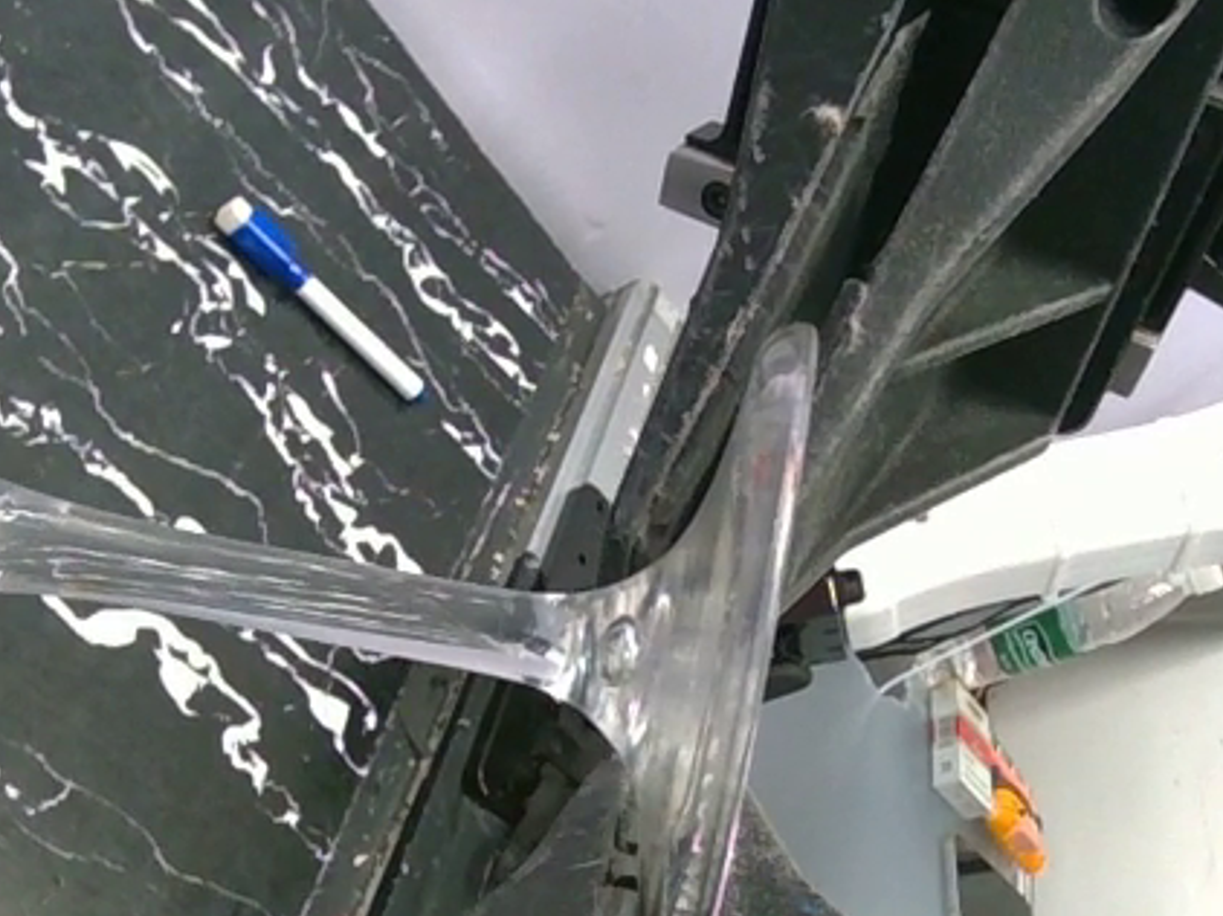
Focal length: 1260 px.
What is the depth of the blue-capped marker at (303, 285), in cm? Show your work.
Real span: about 10.8 cm
Edges: (223, 205), (416, 397)
Span in the image = sqrt((416 - 223)^2 + (397 - 205)^2) = 272 px
Distance from the camera = focal length * real span / span in the image = 1260 * 10.8 / 272 = 50.0 cm
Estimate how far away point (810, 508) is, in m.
0.133
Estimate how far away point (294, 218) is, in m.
0.524
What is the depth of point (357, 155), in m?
0.574
